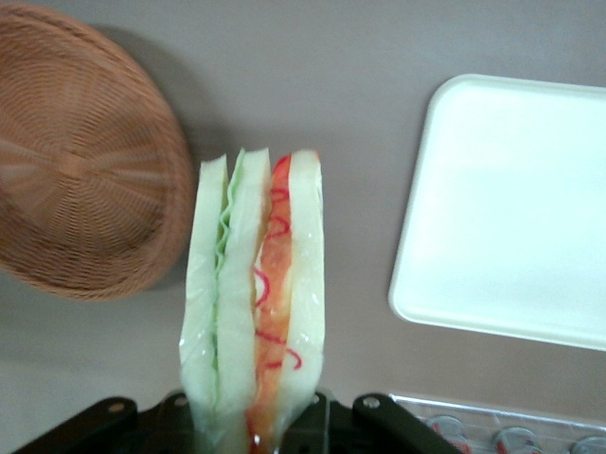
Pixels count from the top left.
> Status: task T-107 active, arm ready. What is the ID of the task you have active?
T-107
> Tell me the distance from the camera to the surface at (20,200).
Depth: 42.9 cm.
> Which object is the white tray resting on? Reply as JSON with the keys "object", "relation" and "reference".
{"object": "white tray", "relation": "on", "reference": "grey surface"}
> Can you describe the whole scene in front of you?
I'm looking down at a plain grey surface with a round brown wicker basket on the left and a white tray with rounded corners on the right. Between them, a wrapped sandwich is at my black gripper. Part of a clear plastic container with round items in it shows at the bottom right.
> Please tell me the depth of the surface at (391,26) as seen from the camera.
Depth: 33.2 cm.
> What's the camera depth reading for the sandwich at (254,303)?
The sandwich at (254,303) sits about 10.8 cm away.
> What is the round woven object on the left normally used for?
It is normally used for holding or serving things such as bread or fruit.
